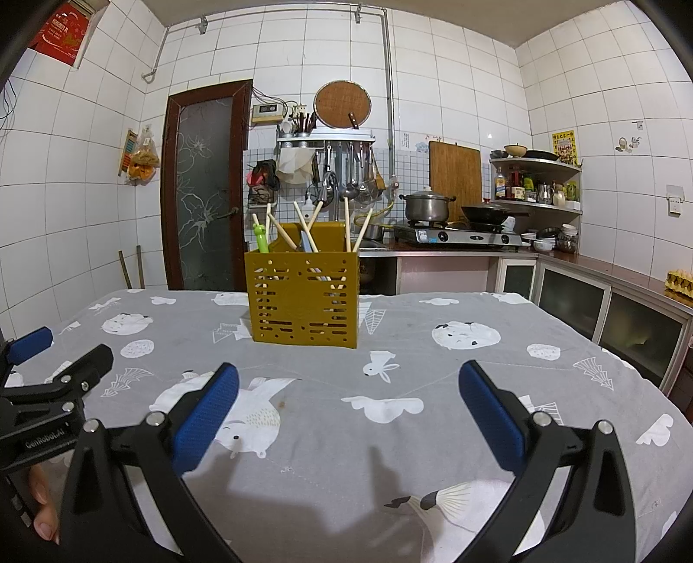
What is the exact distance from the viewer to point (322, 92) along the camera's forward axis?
138.9 cm

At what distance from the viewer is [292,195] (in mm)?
1558

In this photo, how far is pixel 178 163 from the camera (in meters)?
1.403

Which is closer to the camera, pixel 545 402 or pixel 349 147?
pixel 545 402

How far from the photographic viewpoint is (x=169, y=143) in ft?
4.399

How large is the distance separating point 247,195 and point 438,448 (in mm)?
1670

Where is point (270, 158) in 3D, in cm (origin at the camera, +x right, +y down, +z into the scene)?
(-47.6, -77.9, 147.8)

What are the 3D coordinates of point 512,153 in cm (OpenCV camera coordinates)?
(117.0, -93.2, 146.0)

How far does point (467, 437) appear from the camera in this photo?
0.187 meters

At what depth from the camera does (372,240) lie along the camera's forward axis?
1513mm

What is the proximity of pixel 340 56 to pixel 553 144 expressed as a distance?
176.2 centimetres

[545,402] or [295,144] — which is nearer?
[545,402]

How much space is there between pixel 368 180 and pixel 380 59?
970 millimetres

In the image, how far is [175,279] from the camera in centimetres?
160.4

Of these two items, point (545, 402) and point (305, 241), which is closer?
point (545, 402)

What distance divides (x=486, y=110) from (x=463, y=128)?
331 millimetres

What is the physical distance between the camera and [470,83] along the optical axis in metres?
1.487
